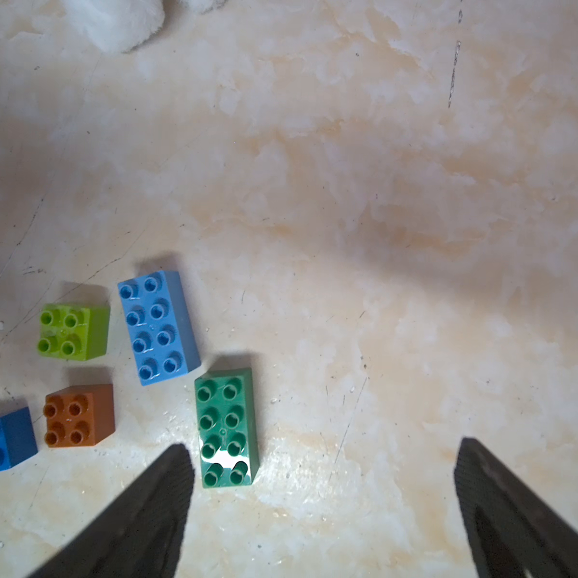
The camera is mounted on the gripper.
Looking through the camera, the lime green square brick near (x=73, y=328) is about 21 cm away.
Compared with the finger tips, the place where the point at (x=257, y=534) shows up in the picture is lower.
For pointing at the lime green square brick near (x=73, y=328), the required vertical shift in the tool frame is down.
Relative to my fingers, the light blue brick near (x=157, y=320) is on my left.
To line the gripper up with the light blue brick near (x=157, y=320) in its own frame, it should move 10 cm left and 2 cm down.
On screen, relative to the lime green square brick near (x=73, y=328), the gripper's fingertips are lower.
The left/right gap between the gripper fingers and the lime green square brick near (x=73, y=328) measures 16 cm left.
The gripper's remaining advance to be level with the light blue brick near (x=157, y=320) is 11 cm.
